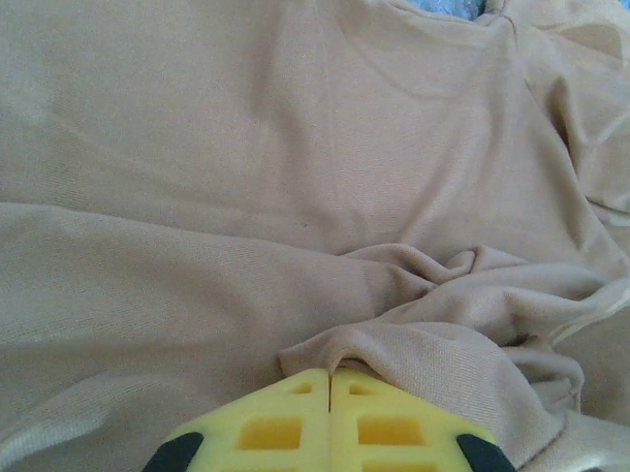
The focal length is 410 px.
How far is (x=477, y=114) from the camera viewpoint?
175 mm

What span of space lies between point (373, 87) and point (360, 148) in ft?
0.077

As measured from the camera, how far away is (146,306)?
93 millimetres

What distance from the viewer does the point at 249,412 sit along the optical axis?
0.071 m

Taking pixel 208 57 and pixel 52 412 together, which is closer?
pixel 52 412

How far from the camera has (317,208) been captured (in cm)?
12.8

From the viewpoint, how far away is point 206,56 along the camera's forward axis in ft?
0.358

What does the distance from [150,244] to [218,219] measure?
20 mm

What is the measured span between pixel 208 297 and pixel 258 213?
1.15 inches

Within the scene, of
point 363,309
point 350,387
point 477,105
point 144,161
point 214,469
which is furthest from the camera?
point 477,105

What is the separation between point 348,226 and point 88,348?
81 mm

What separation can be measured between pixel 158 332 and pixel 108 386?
0.049 feet

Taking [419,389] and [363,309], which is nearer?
[419,389]

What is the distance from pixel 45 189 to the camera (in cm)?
8.9

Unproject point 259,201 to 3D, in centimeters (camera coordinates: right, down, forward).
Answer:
(-1.6, -1.0, 11.7)

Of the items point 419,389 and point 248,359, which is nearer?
point 419,389

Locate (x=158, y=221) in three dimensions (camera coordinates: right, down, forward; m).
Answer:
(-0.039, -0.004, 0.102)

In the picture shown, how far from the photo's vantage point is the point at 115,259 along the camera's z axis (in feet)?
0.305

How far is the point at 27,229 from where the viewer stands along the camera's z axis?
8.6cm

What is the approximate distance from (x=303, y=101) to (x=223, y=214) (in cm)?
4.4

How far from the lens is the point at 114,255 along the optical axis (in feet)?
0.305

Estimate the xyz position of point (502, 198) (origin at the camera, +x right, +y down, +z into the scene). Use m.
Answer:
(0.084, -0.017, 0.179)

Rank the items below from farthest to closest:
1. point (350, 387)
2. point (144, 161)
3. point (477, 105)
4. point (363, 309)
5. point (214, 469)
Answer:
point (477, 105)
point (363, 309)
point (144, 161)
point (350, 387)
point (214, 469)
